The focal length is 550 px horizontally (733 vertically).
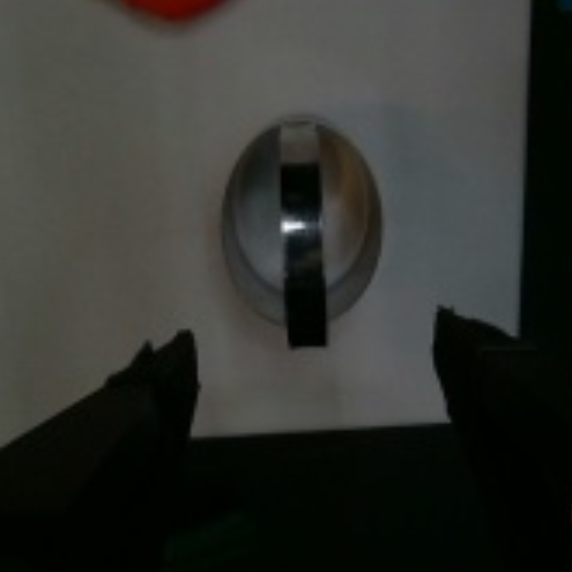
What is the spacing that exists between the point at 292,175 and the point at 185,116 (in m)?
0.07

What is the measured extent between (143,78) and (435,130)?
0.386 ft

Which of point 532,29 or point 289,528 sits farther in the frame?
point 289,528

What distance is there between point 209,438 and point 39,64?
0.14 metres

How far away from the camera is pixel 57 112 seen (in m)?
0.22

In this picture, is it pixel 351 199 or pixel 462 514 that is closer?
pixel 351 199

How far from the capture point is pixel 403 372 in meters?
0.24

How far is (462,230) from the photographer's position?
8.94 inches

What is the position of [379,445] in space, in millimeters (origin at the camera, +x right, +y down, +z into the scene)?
(42, 54, 247)

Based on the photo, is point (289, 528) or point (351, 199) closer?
point (351, 199)

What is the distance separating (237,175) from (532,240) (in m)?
0.13

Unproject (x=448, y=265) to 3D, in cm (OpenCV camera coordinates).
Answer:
(6.9, -0.7, 22.9)

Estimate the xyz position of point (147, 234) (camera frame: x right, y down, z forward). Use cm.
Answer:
(-5.8, -1.6, 22.7)

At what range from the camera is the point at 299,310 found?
16.9cm

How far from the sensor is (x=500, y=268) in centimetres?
23.0

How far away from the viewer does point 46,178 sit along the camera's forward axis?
0.728 feet

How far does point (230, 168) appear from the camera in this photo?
22.2 centimetres

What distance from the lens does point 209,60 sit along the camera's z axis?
214 millimetres

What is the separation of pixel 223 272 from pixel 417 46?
10.4 cm

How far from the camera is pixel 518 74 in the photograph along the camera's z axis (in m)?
0.22

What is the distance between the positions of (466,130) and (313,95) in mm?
63
